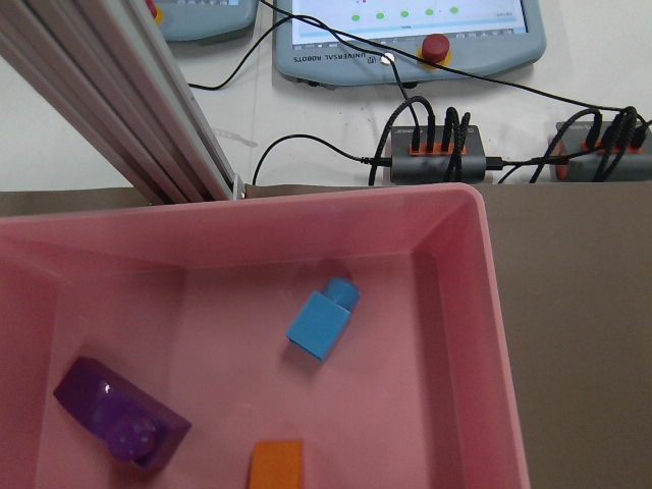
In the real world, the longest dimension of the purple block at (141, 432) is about 9.2 centimetres.
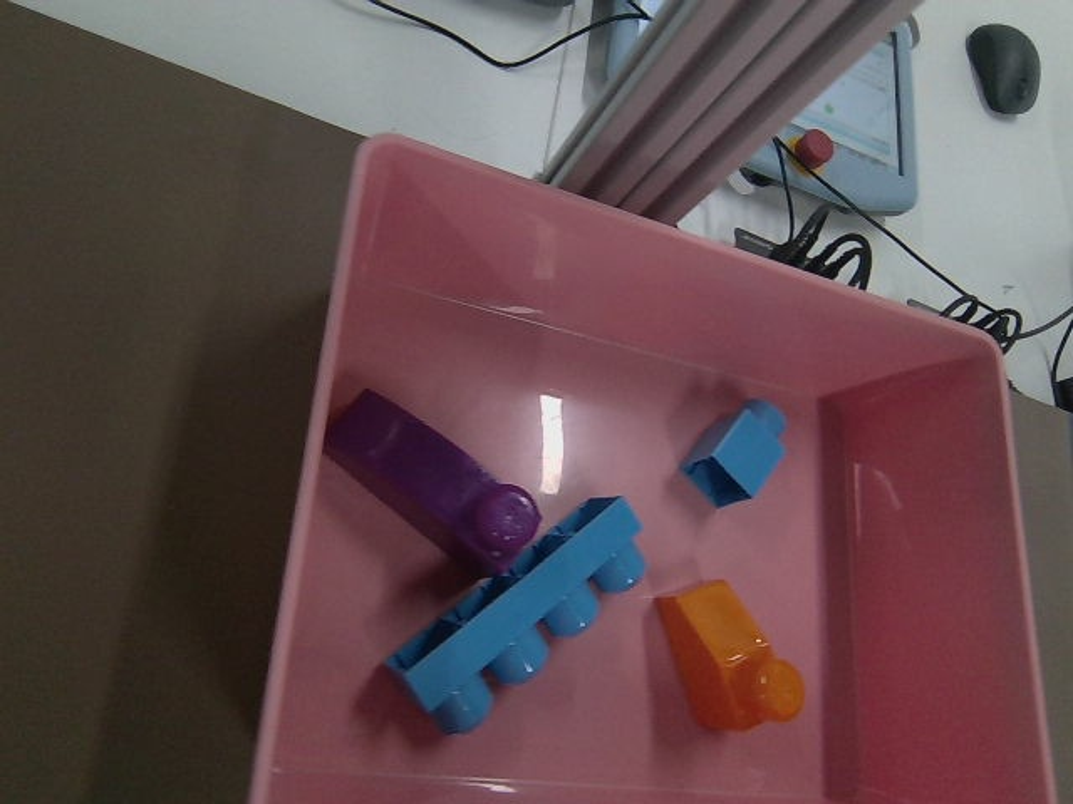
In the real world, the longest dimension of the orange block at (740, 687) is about 6.7 centimetres.
